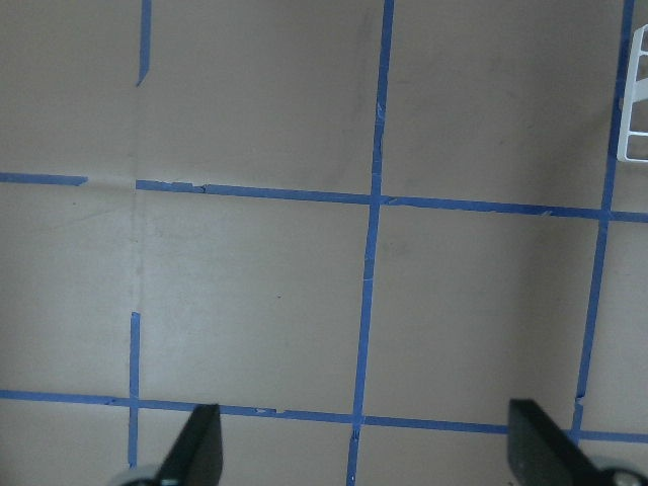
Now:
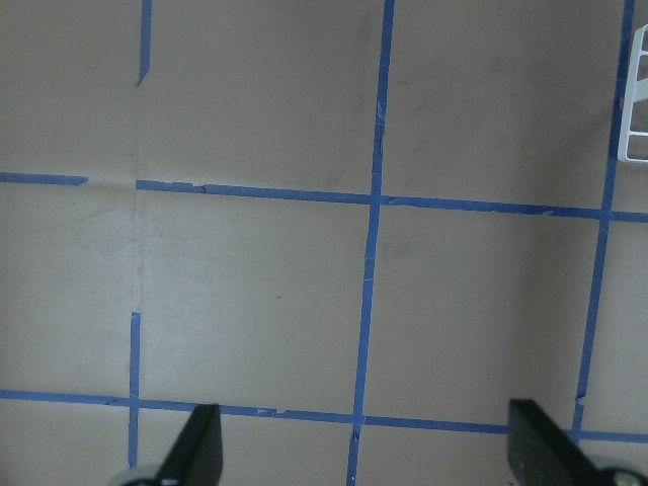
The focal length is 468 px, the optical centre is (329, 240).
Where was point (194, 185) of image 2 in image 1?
[194, 185]
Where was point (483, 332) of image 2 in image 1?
[483, 332]
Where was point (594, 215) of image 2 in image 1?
[594, 215]
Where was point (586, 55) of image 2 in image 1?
[586, 55]
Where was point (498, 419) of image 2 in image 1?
[498, 419]
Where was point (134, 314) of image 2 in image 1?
[133, 314]
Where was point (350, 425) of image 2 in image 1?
[350, 425]
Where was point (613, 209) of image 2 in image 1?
[612, 209]
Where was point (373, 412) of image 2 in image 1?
[372, 412]
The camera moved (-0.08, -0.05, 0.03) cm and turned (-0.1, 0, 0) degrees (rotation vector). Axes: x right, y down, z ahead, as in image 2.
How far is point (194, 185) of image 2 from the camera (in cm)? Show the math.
Match in image 1: (194, 185)
Lens distortion: small
Without the rotation = (194, 185) rotated by (0.1, 0, 0) degrees = (194, 184)
Parallax in y = 184 - 185 = -1 px, too small to triangulate
Estimated depth ≈ 49.1 cm
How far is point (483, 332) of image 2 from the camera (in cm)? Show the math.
Match in image 1: (483, 332)
Lens distortion: small
Without the rotation = (483, 332) rotated by (0.1, 0, 0) degrees = (483, 331)
Parallax in y = 331 - 332 = -1 px, too small to triangulate
Estimated depth ≈ 50.3 cm
